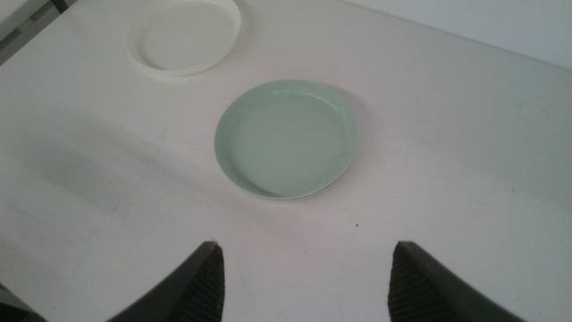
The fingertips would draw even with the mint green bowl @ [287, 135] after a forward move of 41.2 cm.
